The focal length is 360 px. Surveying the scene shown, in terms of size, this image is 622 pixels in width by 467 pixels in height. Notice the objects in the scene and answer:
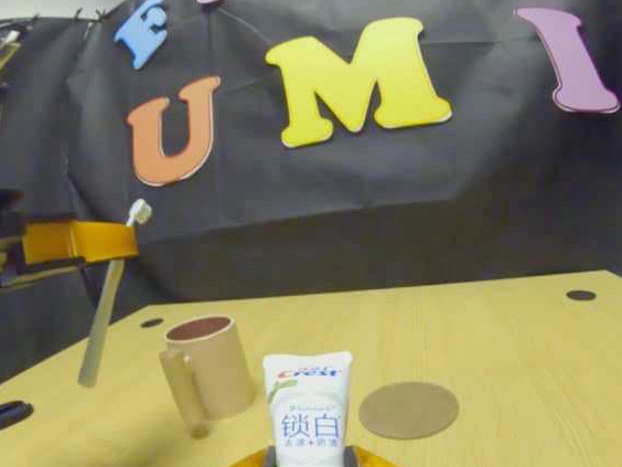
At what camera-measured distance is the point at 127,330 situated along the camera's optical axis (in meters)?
0.743

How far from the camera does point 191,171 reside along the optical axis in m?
0.854

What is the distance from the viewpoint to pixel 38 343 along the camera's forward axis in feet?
2.638

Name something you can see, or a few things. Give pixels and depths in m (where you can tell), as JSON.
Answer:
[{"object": "toothbrush", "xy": [106, 301]}, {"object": "coaster", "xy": [409, 410], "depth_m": 0.275}, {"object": "cup", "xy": [205, 367], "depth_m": 0.313}, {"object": "upright toothpaste", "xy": [309, 442], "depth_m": 0.113}]

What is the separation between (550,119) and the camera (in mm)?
520

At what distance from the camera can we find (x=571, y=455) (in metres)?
0.157

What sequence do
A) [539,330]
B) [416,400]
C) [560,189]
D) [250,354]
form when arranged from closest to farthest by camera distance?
[416,400] < [539,330] < [250,354] < [560,189]

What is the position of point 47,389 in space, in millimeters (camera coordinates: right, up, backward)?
(-500, -295, -466)

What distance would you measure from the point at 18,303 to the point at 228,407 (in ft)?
3.040

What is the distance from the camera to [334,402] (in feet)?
0.424

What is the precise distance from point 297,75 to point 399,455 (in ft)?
2.687

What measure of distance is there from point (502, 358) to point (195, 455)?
1.131ft

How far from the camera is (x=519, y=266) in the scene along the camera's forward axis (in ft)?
1.978

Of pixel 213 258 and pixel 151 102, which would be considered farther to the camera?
pixel 151 102

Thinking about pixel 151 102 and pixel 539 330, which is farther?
pixel 151 102

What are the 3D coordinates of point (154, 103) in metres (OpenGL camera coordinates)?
(-0.455, 0.461, -0.925)

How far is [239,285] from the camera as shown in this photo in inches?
31.64

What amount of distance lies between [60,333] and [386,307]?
3.291 feet
